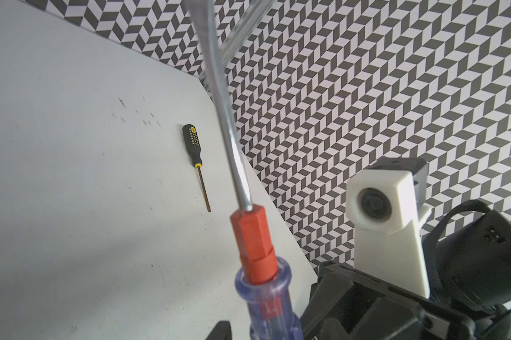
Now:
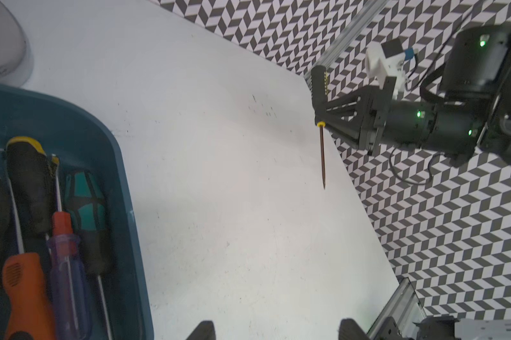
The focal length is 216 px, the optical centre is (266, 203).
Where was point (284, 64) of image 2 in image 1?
[170, 62]
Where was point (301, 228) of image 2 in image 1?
[204, 262]
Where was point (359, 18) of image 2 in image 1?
[248, 16]
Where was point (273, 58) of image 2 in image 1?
[152, 53]
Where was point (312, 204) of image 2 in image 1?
[217, 226]
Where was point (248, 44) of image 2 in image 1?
[110, 31]
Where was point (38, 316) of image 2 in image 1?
out of view
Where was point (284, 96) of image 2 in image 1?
[173, 99]
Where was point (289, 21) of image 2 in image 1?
[164, 9]
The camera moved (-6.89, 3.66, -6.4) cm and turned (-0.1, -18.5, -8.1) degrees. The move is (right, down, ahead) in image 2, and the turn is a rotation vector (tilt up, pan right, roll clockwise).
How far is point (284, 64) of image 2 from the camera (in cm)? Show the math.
In image 1: (170, 62)
Lens distortion: small, but non-square pixels can throw off triangulation
Depth ≈ 71.0 cm
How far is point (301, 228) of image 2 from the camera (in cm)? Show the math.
In image 1: (204, 262)
Lens distortion: small
With the camera's turn undone = (204, 262) rotated by (0.1, 18.5, 8.1) degrees = (268, 255)
Shift in x = 268 - 301 = -33 px
Pixels from centre = 268 - 266 = 2 px
Depth = (focal length · move right - pixels from centre · move ahead) / shift = (216 · (-6.89) - 2 · (-6.4)) / (-33) = (-1488.24 - (-12.8)) / (-33) = -1475.44 / (-33) = 44.7 cm
